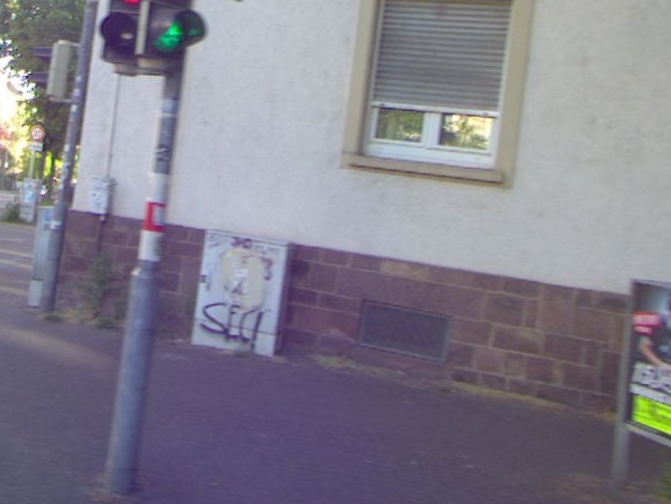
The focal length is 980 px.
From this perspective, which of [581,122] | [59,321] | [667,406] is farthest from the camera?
[59,321]

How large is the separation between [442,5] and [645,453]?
410 cm

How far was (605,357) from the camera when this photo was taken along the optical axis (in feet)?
29.3

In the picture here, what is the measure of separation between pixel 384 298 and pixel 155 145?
2.69 meters

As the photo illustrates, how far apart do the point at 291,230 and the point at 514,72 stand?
7.93ft

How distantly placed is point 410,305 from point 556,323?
1.21m

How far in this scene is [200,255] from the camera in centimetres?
971

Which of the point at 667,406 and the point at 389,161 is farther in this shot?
the point at 389,161

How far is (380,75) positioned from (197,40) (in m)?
4.80

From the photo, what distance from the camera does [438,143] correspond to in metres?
9.53

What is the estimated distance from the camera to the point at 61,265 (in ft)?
33.2

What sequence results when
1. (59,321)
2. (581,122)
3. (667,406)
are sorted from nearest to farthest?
1. (667,406)
2. (581,122)
3. (59,321)

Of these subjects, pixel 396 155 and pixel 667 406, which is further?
pixel 396 155

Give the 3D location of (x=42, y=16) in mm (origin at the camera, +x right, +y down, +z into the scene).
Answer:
(-11594, -9051, 37489)

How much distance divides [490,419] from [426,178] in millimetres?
2225

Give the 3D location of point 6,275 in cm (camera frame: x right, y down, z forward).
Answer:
(-485, 37, 1403)

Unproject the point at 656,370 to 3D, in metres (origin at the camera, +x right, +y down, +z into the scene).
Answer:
(1.83, 0.66, 6.48)

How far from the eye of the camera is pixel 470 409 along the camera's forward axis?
27.9ft

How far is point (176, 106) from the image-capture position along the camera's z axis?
384 inches

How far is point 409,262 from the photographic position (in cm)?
942

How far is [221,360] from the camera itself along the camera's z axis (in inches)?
351

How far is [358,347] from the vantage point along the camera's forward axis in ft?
31.1

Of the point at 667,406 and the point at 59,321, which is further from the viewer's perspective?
the point at 59,321
